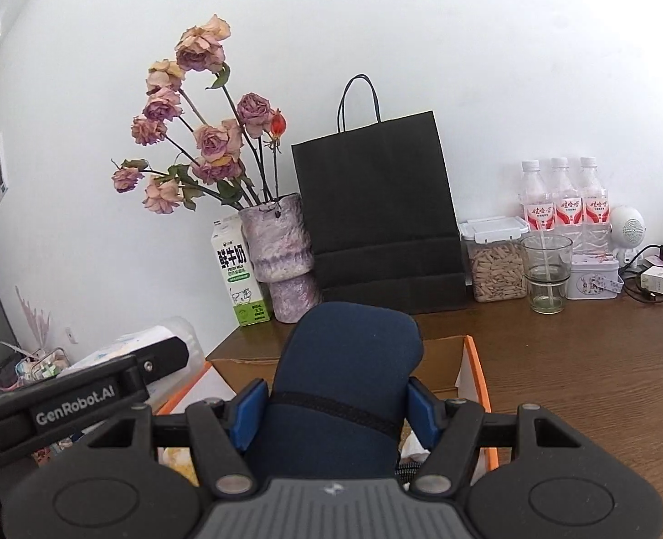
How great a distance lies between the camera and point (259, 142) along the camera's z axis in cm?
54.6

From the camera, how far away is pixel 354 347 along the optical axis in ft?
0.441

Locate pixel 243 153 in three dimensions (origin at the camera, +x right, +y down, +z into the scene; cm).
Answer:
(-16.6, -22.3, 60.7)

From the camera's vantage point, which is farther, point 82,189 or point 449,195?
point 82,189

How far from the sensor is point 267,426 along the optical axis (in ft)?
0.375

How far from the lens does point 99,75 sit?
758mm

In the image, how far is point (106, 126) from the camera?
80.9 cm

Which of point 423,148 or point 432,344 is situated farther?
point 423,148

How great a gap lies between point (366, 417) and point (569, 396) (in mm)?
312

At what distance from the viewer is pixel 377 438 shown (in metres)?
0.111

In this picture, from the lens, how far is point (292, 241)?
0.632 meters

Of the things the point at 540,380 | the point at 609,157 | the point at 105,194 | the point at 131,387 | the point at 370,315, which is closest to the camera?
the point at 131,387

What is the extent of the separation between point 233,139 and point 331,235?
0.783 ft

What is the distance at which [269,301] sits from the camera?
74.7cm

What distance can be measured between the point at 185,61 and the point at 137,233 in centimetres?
66.5

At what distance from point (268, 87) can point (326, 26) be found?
18.3cm

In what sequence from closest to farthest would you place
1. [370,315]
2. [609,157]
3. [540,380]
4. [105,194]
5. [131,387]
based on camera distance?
[131,387] → [370,315] → [540,380] → [609,157] → [105,194]

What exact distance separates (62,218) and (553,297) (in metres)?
1.532

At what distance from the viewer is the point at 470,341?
0.320 meters

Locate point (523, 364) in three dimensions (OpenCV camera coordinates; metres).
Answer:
(0.243, 0.114, 0.366)

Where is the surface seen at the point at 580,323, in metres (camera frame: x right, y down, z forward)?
(0.373, 0.070, 0.402)

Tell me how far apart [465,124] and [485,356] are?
1.386ft

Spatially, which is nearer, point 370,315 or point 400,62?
point 370,315
